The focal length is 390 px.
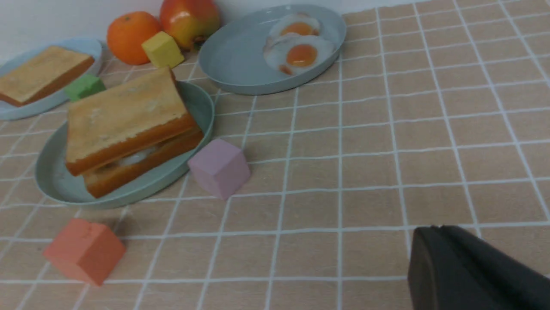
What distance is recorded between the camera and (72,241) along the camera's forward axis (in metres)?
0.294

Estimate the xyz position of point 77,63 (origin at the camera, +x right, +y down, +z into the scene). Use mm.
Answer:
(-291, -140, 553)

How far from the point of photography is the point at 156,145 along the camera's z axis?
1.228 feet

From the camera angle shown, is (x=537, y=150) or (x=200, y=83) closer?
(x=537, y=150)

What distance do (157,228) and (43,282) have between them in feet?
0.319

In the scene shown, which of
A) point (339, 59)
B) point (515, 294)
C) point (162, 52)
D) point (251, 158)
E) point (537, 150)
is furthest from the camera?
point (162, 52)

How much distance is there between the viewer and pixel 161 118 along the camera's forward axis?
0.362m

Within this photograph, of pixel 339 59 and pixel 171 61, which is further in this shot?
pixel 171 61

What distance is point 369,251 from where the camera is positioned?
0.277 m

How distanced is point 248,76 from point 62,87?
0.900ft

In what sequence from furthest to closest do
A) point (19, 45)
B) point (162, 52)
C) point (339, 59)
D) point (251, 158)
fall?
point (19, 45), point (162, 52), point (339, 59), point (251, 158)

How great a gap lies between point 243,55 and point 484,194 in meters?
0.339

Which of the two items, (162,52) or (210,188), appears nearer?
(210,188)

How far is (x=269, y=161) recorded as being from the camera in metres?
0.366

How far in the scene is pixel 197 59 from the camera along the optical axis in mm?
533

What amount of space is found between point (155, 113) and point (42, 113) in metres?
0.251

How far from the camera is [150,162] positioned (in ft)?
1.253

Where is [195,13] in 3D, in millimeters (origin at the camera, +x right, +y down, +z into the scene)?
(-113, -189, 500)

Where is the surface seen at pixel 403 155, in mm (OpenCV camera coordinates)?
(104, -6, 336)

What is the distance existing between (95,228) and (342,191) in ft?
0.641

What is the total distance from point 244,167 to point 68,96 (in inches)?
11.13

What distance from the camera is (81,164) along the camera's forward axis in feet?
1.137

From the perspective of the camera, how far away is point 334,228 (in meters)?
0.297
